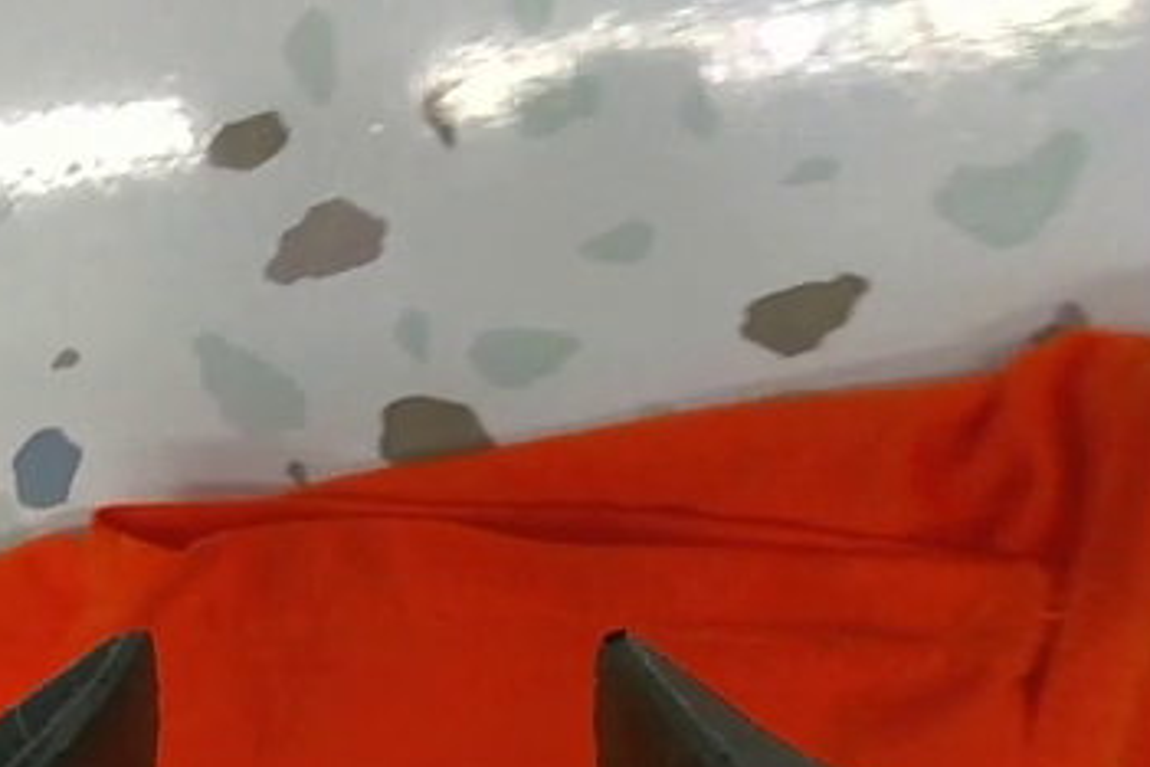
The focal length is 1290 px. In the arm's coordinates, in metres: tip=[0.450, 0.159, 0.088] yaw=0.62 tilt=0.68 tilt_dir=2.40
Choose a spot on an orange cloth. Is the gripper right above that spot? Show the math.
Orange cloth: pixel (1017, 594)
Spot straight below the gripper: (444, 535)
Error right in the image ≈ 0.088 m
Error up in the image ≈ -0.003 m
Image right, in the arm's axes = (cos(yaw), sin(yaw)) = (cos(0.62), sin(0.62)) = (0.814, 0.581)
Image up, in the arm's axes = (-sin(yaw), cos(yaw)) = (-0.581, 0.814)
Move = error right × image right + error up × image up = 0.088 × (0.814, 0.581) + (-0.003) × (-0.581, 0.814) = (0.073, 0.049) m
New position = tip + move = (0.450, 0.159) + (0.073, 0.049) = (0.523, 0.208) m
Distance to move = √(0.073² + 0.049²) = 0.088 m
Lined up (within 0.02 m)? 0.088 ≥ 0.02, so no
